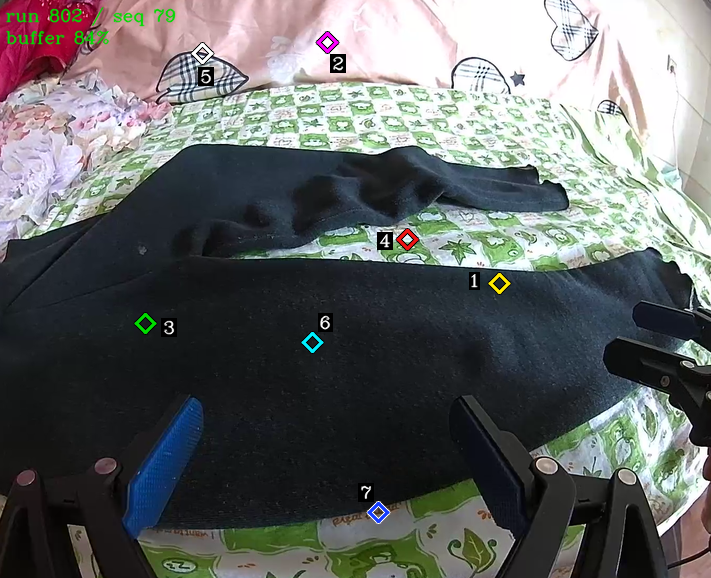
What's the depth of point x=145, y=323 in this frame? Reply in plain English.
Maybe 6.5 in.
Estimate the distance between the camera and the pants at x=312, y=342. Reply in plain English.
Close to 6.6 in.
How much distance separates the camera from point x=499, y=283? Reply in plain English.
I'd estimate 8.3 in.
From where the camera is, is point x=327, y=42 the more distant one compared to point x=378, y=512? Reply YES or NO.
YES
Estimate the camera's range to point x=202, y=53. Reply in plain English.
Roughly 17.2 in from the viewpoint.
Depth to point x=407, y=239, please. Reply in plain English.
It's about 10.1 in away.
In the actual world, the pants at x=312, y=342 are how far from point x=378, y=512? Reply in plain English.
That's roughly 3.6 in.
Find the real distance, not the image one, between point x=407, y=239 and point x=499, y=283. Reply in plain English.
That's roughly 3.2 in.
